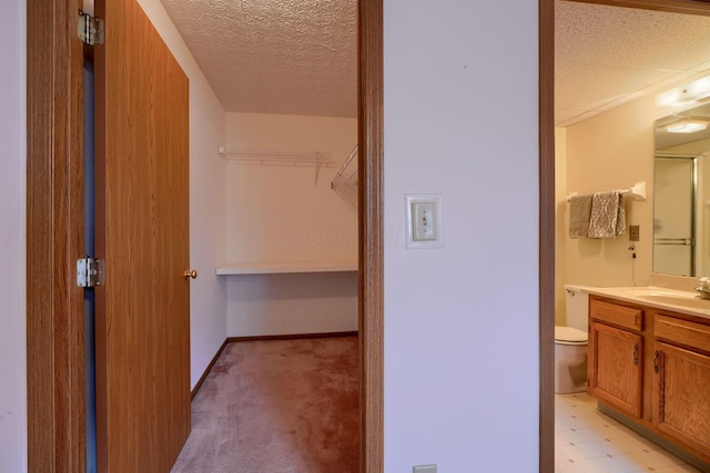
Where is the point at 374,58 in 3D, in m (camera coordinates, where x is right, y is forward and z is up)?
(0.06, 0.87, 0.51)

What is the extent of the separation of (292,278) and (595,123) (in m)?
3.34

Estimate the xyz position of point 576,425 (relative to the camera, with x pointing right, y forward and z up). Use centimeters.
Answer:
(148, 203, -127)

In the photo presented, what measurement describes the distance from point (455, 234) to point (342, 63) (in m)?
1.92

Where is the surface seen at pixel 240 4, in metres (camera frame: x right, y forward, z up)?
(-0.63, 1.67, 1.28)

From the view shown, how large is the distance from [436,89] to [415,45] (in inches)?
5.5

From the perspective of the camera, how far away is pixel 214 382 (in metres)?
2.45

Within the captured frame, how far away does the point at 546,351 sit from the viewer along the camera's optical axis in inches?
37.5

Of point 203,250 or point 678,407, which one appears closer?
point 678,407

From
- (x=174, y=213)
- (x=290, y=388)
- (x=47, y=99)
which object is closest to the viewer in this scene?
(x=47, y=99)

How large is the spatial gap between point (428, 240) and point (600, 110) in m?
2.80

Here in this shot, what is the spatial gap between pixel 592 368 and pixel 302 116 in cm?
348

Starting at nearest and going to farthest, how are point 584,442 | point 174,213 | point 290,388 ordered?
point 174,213 < point 584,442 < point 290,388

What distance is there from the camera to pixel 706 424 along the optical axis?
151 centimetres

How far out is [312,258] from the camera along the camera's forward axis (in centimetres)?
352

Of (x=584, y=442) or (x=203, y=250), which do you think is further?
(x=203, y=250)

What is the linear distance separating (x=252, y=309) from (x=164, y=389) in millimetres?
2000

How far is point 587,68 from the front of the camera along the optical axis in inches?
79.8

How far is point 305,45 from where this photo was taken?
2.06 m

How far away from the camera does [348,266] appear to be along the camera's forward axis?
3123 millimetres

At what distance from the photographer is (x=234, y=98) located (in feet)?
9.61

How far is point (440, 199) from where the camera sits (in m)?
0.92

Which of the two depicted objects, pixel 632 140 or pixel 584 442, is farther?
pixel 632 140
